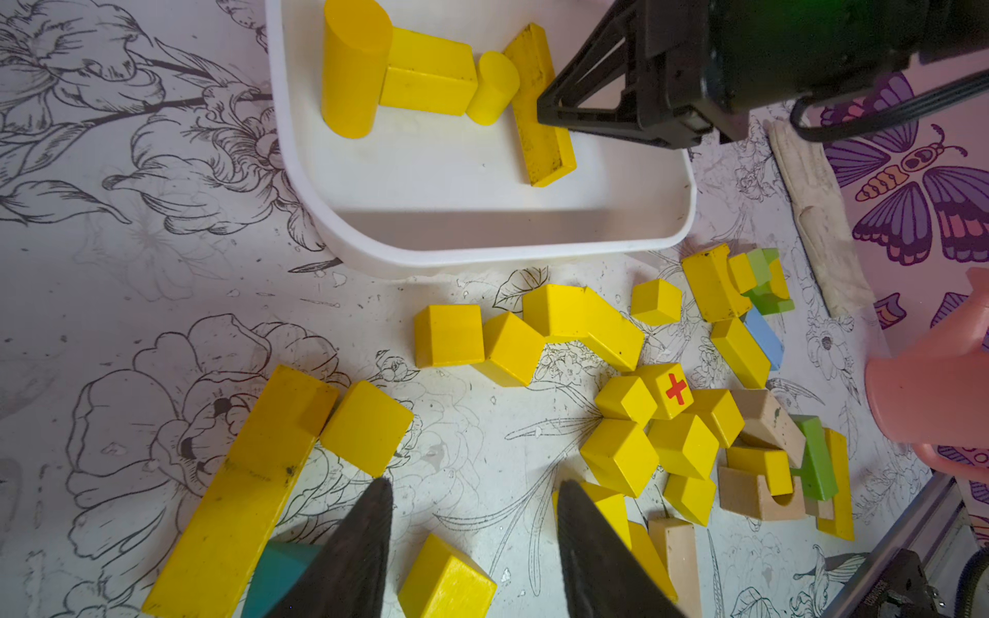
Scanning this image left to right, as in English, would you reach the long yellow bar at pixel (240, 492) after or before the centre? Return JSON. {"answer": "before"}
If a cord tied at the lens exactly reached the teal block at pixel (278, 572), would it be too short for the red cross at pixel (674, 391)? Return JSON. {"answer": "yes"}
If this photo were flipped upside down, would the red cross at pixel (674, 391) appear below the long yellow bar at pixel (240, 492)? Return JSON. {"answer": "yes"}
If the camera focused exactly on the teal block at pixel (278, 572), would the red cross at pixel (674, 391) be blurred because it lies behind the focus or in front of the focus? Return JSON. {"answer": "behind the focus"}
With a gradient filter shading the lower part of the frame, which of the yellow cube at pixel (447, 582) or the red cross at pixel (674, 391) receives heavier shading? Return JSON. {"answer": "the yellow cube"}
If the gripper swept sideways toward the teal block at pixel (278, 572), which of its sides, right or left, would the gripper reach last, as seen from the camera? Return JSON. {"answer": "left"}
